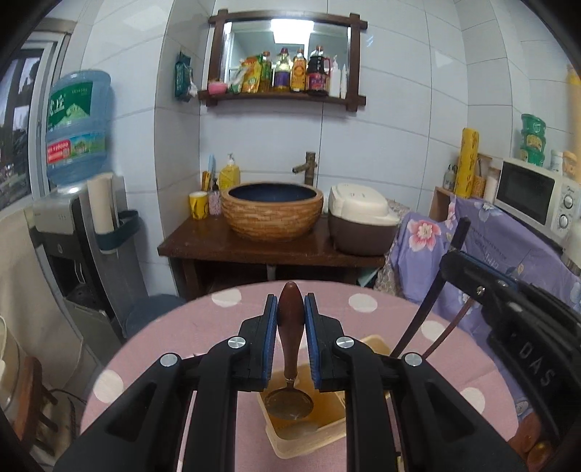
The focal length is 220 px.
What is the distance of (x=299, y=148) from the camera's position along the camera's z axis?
0.969 meters

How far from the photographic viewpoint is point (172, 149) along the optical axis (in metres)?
0.709

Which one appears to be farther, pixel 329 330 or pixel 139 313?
pixel 139 313

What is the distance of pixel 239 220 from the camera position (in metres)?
0.701

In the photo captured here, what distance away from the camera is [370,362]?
0.207ft

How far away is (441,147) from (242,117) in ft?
3.449

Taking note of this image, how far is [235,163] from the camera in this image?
970 millimetres

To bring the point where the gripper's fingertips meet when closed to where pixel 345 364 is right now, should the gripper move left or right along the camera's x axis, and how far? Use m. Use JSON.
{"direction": "right", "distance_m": 0.019}

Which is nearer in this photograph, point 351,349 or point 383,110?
point 351,349

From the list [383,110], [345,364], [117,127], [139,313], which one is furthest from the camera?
[383,110]

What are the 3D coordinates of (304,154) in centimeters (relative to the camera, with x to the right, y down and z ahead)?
(6.4, -41.4, 98.4)

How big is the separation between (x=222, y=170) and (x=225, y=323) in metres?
0.751

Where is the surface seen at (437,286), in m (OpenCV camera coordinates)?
(0.100, 0.029, 0.127)

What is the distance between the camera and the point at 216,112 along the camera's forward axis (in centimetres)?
88.1

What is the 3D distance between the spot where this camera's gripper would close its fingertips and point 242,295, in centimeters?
38.7

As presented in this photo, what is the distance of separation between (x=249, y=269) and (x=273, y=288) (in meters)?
0.489

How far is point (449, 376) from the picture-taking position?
0.915ft

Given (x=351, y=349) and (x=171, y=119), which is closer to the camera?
(x=351, y=349)

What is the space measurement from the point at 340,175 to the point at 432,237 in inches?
21.42

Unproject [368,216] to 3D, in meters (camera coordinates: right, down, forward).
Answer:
(0.219, -0.075, 0.605)

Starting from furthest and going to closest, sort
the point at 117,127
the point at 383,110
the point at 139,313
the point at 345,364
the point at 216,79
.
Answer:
the point at 383,110 → the point at 216,79 → the point at 139,313 → the point at 117,127 → the point at 345,364

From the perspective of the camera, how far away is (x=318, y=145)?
96.3cm

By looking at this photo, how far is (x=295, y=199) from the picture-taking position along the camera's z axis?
906mm

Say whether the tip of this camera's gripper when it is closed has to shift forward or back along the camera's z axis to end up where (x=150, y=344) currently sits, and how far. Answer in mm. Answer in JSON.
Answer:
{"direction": "forward", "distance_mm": 197}

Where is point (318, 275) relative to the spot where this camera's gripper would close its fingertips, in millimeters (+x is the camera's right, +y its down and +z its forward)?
(102, 83, 686)

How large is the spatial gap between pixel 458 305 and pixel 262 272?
0.866m

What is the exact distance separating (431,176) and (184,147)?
1242mm
